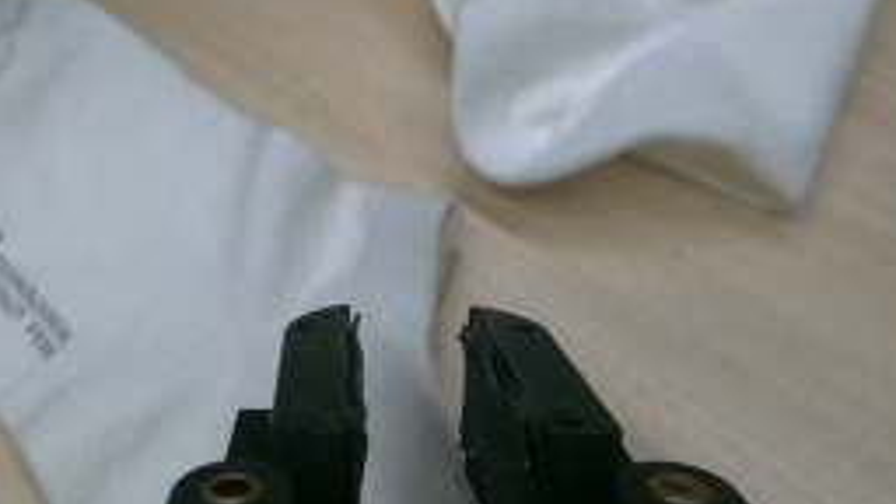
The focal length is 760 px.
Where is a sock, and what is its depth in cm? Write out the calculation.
Pixel: (656, 22)
Edge pixels: (456, 56), (855, 56)
Apparent size = 855 - 456 = 399 px
Actual size ≈ 8.1 cm
Distance = focal length × actual size / apparent size = 760 × 8.1 / 399 = 15.4 cm
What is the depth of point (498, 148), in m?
0.152
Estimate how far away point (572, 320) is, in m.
0.139
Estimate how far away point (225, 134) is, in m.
0.168
